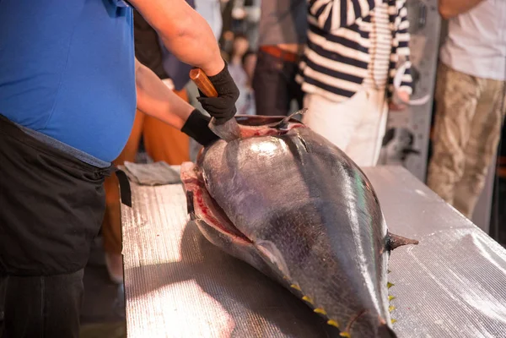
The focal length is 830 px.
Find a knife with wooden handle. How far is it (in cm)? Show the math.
Location: (211, 91)
Edges: (194, 68), (232, 140)
Size in the image = sqrt((232 - 194)**2 + (140 - 68)**2) = 81 px
Actual size ~ 25.5 cm
Distance from the camera = focal length * actual size / size in the image = 830 * 25.5 / 81 = 261.3 cm
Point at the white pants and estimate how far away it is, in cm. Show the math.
Location: (351, 122)
Edges: (304, 104), (382, 136)
Size in the image = sqrt((382 - 304)**2 + (136 - 104)**2) = 84 px
Actual size ~ 39.0 cm
Distance from the camera = focal length * actual size / size in the image = 830 * 39.0 / 84 = 385.4 cm
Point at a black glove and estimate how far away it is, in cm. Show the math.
Location: (223, 98)
Edges: (218, 123), (225, 62)
Size in the image = sqrt((225 - 218)**2 + (123 - 62)**2) = 61 px
Actual size ~ 18.9 cm
Distance from the camera = focal length * actual size / size in the image = 830 * 18.9 / 61 = 257.2 cm
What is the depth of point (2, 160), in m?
2.44
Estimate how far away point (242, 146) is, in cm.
255.0
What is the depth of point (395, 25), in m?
3.69
